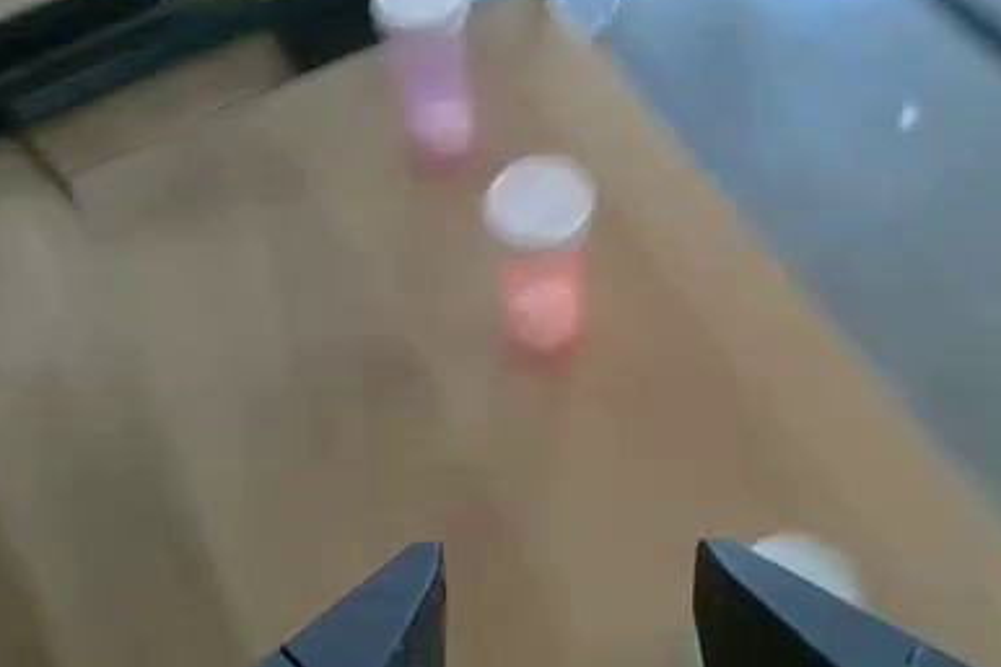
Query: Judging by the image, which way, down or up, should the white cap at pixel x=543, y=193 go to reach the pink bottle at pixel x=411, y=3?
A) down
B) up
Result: B) up
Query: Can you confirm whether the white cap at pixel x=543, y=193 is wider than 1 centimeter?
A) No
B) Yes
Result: B) Yes
